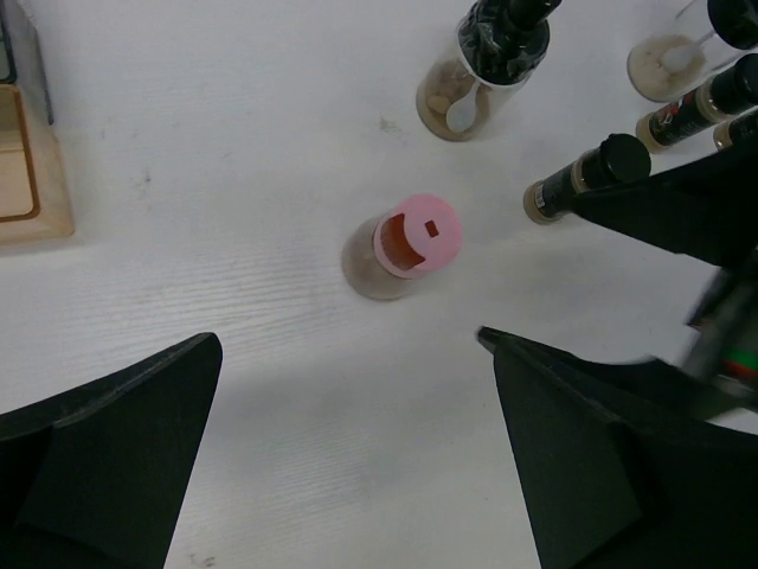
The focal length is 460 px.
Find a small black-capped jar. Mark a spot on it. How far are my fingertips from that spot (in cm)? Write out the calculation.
Where the fingertips would meet: pixel (357, 345), depth: about 14.9 cm
Small black-capped jar: pixel (620, 160), depth: about 31.2 cm
Ahead = object depth - fingertip depth = 31.2 - 14.9 = 16.3 cm
Right of the fingertips: about 17.3 cm
Down from the fingertips: about -10.6 cm
Total distance = sqrt(ahead^2 + right^2 + down^2) = sqrt(16.3^2 + 17.3^2 + (-10.6)^2) = 26.0 cm
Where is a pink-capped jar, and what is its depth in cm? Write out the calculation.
Pixel: (406, 243)
Edge pixels: (383, 214), (419, 278)
Apparent span = sqrt((419 - 383)^2 + (278 - 214)^2) = 73 px
Physical span: about 4.5 cm
Distance = focal length * physical span / apparent span = 460 * 4.5 / 73 = 28.4 cm
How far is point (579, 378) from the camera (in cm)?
10.3
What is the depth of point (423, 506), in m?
0.356
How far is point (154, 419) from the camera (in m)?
0.107
